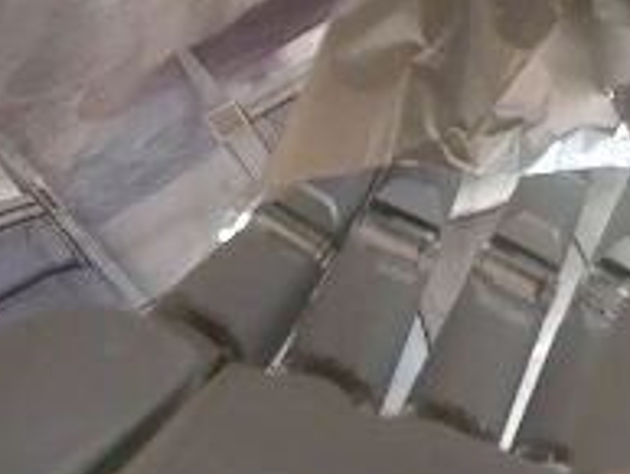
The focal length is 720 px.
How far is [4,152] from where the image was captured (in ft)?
2.238

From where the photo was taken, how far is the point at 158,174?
0.664 m

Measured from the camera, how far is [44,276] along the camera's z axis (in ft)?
2.380

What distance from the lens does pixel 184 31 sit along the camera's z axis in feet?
1.981

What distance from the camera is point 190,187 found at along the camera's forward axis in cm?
66.2

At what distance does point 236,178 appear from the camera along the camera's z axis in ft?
2.135

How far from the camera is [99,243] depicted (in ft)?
2.331

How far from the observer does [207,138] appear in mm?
639
